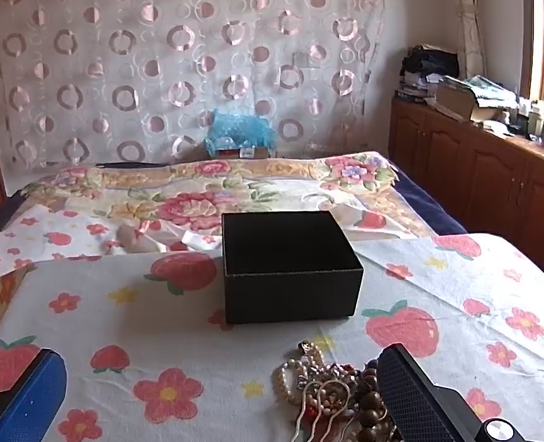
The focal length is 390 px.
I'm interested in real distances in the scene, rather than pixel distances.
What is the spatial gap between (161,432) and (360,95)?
228.5 cm

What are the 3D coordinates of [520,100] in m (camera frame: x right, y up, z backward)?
(1.314, 0.634, -1.647)

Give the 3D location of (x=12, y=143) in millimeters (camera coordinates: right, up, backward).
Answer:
(-1524, 493, -1899)

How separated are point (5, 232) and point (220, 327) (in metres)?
0.850

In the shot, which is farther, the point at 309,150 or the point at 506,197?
the point at 309,150

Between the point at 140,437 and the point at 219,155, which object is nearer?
the point at 140,437

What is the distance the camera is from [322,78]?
7.125 ft

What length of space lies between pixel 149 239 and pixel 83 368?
0.709 meters

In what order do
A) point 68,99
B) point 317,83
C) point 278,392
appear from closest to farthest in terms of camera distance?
point 278,392 < point 68,99 < point 317,83

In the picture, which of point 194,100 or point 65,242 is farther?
point 194,100

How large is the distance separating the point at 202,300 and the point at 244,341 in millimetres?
74

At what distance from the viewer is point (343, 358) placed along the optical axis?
1.061ft

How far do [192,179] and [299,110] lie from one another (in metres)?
1.057

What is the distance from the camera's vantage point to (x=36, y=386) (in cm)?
8.1

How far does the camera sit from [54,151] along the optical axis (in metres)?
2.000

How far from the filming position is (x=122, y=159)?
2134mm

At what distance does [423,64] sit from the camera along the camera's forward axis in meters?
2.040

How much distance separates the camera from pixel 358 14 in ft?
6.692

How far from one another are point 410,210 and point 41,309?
3.910 ft

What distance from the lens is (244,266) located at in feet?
1.477

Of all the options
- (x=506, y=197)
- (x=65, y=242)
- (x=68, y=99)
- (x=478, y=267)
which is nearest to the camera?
(x=478, y=267)

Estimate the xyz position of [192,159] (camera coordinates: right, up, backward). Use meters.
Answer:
(-0.468, 0.368, -2.241)

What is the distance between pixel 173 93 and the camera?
80.65 inches
